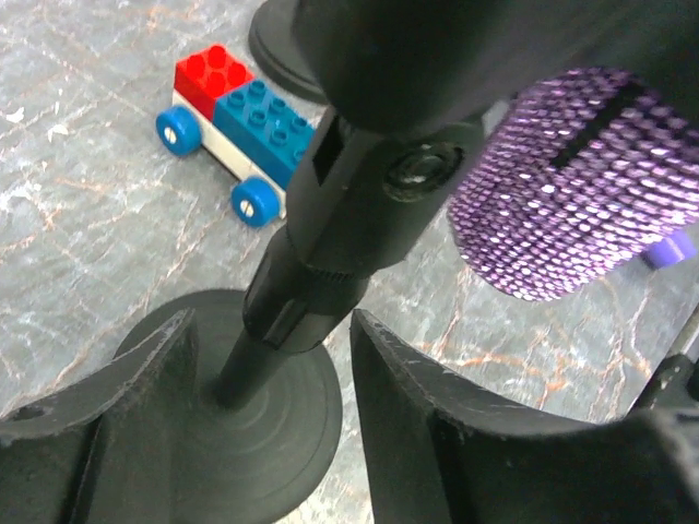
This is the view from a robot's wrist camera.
In image terms, is the purple microphone left of the end effector? Yes or no?
=> No
Side offset from my fingertips to the stand @ (256,450)?
=> 0.9 cm left, roughly.
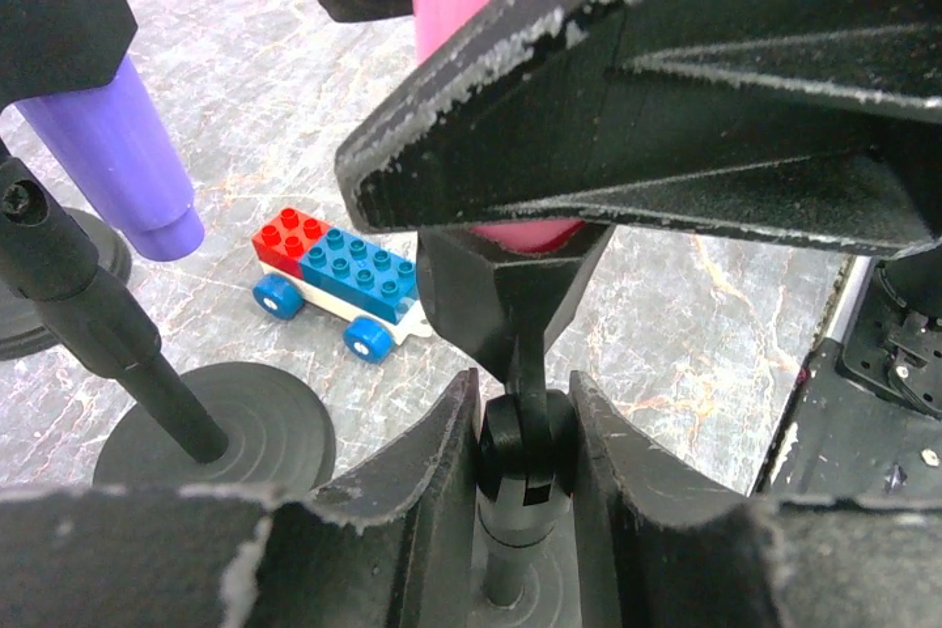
In image terms, is the stand @ (11,336) left of the end effector? Yes or no?
=> Yes
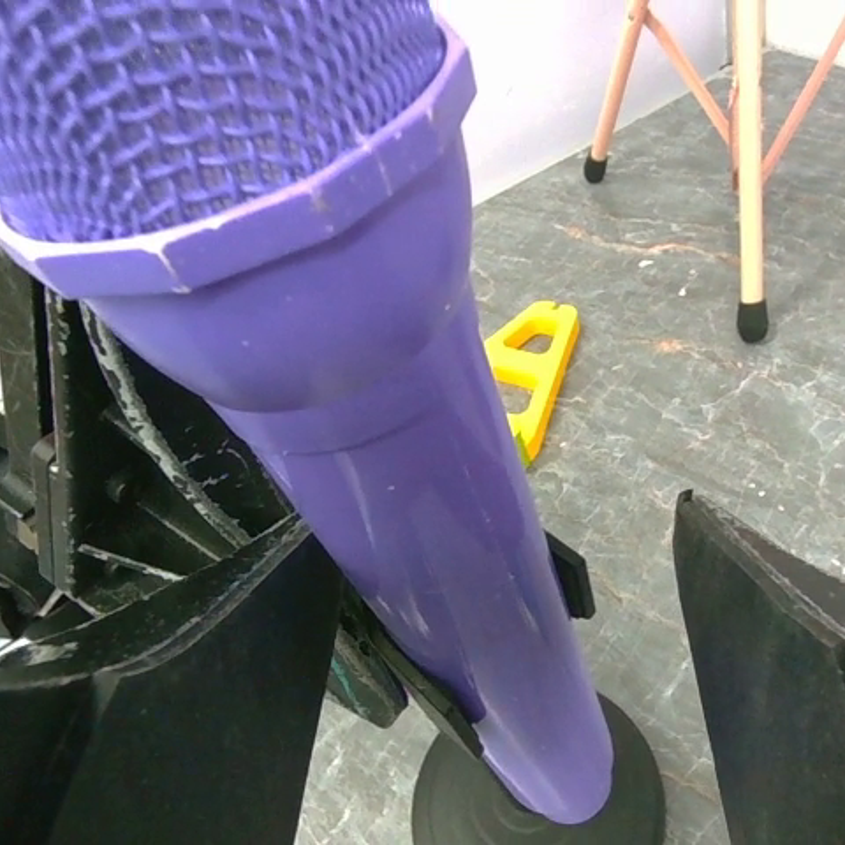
In image terms, is the mic left of the end effector? Yes or no?
=> Yes
